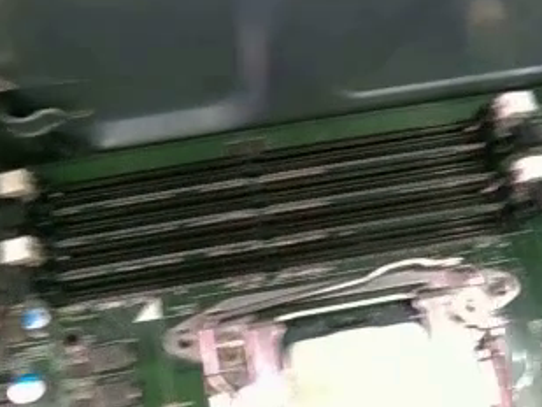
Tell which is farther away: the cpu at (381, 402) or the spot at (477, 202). The spot at (477, 202).
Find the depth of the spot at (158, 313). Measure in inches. ~7.9 in.
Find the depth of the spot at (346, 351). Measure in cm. ~19.1 cm.
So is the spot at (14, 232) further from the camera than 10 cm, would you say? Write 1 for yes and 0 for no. 1
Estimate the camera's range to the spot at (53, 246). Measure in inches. ~7.7 in.
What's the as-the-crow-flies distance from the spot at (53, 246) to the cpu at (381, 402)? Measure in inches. ~4.0 in.
